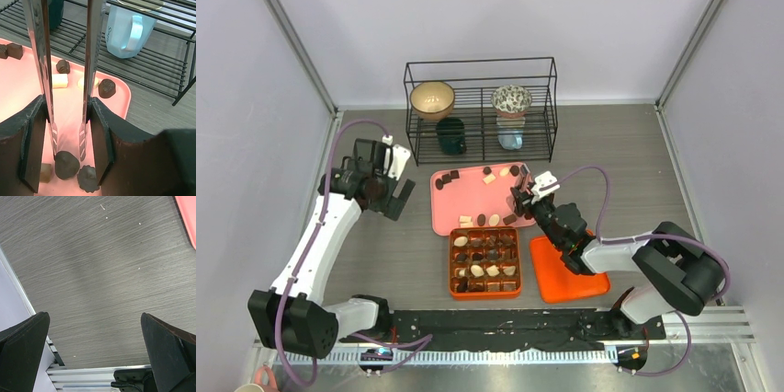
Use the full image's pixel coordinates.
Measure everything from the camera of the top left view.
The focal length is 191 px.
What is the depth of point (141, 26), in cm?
26.8
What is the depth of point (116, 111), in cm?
30.6
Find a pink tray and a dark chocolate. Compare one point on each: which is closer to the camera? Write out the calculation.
Pink tray: pixel (3, 89), depth: about 32.0 cm
Dark chocolate: pixel (66, 165), depth: about 22.6 cm
Depths: 22.6 < 32.0
Closer: dark chocolate
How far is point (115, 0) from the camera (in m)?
0.288
